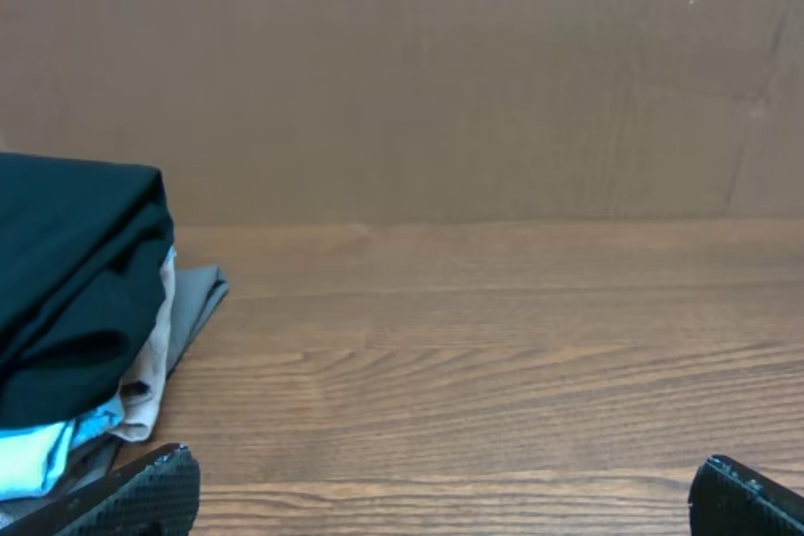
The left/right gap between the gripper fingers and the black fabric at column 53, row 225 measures 240 mm to the left.
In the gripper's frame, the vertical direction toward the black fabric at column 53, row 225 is down.
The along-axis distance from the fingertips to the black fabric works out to 226 mm.
